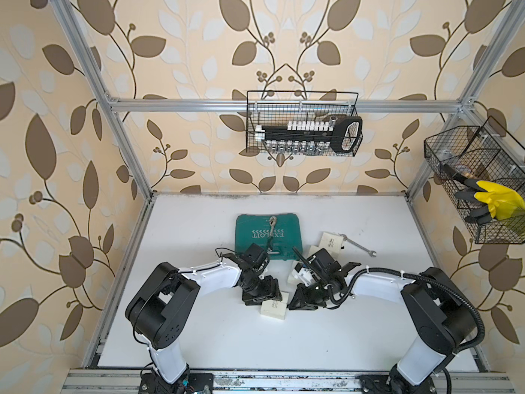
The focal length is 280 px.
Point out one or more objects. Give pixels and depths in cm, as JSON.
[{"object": "aluminium front rail", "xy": [79, 390], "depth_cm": 75.9}, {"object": "silver wrench on case", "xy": [272, 220], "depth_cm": 104.8}]
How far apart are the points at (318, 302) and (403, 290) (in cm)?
33.2
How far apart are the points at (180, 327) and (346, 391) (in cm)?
53.7
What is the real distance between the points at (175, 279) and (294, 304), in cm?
47.1
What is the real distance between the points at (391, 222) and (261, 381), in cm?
78.1
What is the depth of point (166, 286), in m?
0.53
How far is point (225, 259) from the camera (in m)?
0.68
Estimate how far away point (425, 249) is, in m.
1.05
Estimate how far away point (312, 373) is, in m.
0.78
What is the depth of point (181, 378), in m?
0.65
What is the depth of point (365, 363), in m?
0.81
